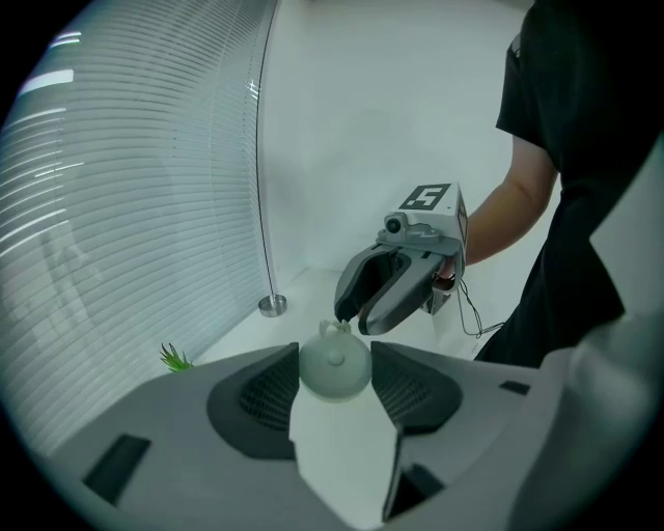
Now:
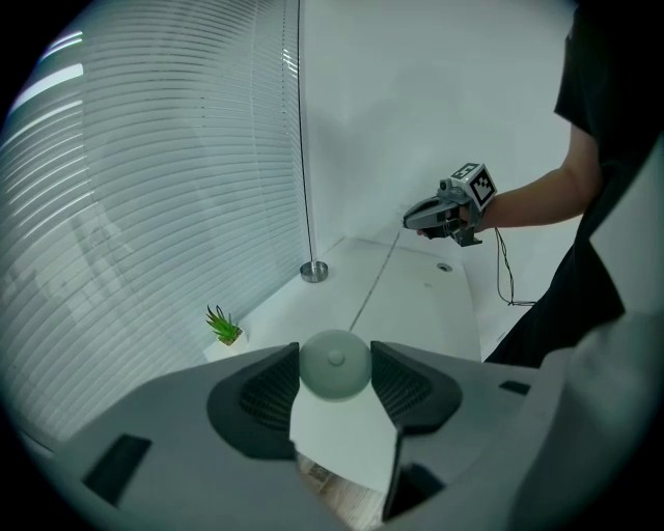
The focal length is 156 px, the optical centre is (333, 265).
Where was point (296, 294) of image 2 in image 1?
[255, 328]
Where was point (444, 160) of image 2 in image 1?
[397, 189]
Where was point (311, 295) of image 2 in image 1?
[271, 328]
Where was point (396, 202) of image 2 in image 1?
[355, 233]
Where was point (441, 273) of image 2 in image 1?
hidden
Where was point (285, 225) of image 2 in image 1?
[244, 260]
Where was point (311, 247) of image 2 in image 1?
[271, 280]
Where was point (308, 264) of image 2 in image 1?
[267, 299]
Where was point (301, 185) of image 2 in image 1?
[259, 220]
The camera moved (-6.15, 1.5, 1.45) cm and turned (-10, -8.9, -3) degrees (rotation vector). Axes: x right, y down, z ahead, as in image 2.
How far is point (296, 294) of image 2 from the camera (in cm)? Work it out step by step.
Match in image 1: (255, 328)
Lens distortion: too large to triangulate
Estimated depth ≈ 48.7 cm
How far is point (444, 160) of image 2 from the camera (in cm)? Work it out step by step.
Match in image 1: (397, 189)
Lens distortion: too large to triangulate
Estimated depth ≈ 46.1 cm
